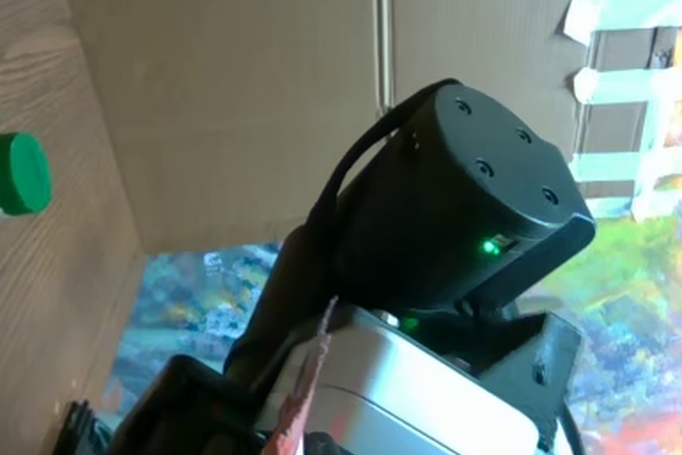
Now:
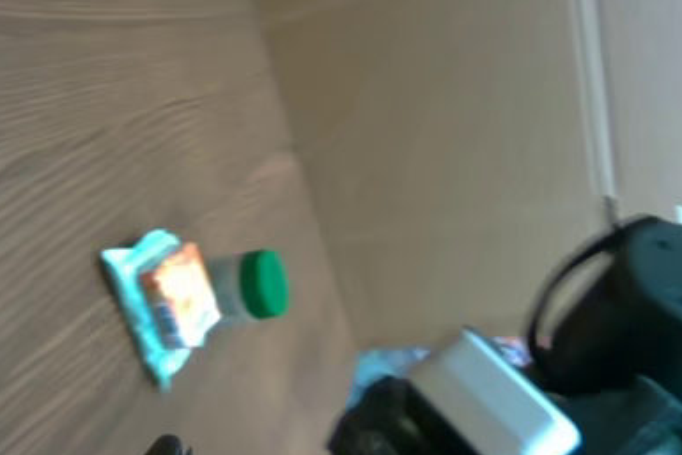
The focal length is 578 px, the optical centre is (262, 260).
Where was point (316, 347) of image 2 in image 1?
[97, 250]
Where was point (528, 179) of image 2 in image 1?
[319, 82]
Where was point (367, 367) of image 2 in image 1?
[155, 271]
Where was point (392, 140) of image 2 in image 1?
[184, 26]
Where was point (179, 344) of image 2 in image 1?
out of view
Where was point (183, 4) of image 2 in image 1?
out of view
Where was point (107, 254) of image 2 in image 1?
out of view
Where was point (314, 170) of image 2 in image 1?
[97, 52]
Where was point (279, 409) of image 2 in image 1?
[49, 318]
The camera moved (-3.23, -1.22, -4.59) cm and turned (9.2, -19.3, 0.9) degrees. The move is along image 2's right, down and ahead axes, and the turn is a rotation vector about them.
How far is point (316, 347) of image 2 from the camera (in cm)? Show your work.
Match in image 1: (97, 250)
Lens distortion: small
Without the rotation = (97, 250) rotated by (-9.2, 19.3, -0.9) degrees = (296, 344)
Disparity in x = 296 - 316 = -20 px
Pixels from centre = 296 - 262 = 34 px
Depth = (focal length · move right - pixels from centre · move ahead) / disparity = (578 · (-3.23) - 34 · (-4.59)) / (-20) = (-1866.94 - (-156.06)) / (-20) = -1710.88 / (-20) = 85.5 cm
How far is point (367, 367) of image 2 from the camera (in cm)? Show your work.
Match in image 1: (155, 271)
Lens distortion: small
Without the rotation = (155, 271) rotated by (-9.2, 19.3, -0.9) degrees = (353, 366)
Disparity in x = 353 - 367 = -14 px
Pixels from centre = 353 - 262 = 91 px
Depth = (focal length · move right - pixels from centre · move ahead) / disparity = (578 · (-3.23) - 91 · (-4.59)) / (-14) = (-1866.94 - (-417.69)) / (-14) = -1449.25 / (-14) = 103.5 cm
